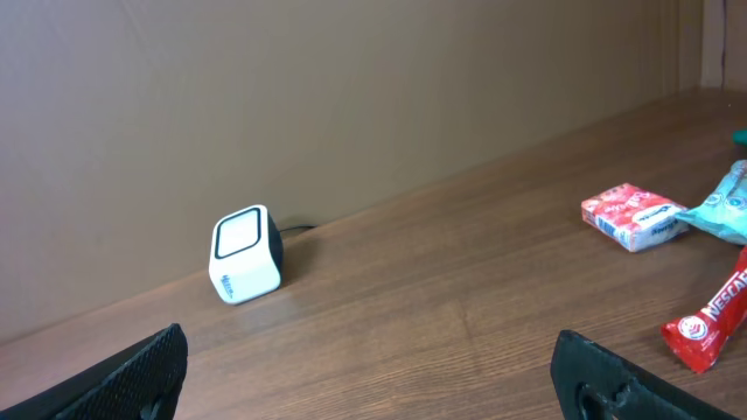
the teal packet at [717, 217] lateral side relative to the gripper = right
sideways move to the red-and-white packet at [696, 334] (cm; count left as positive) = -20.9
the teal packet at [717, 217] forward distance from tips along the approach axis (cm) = 19.6
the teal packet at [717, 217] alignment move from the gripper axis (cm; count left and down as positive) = (-27.2, 5.8)
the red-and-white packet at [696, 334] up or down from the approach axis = down
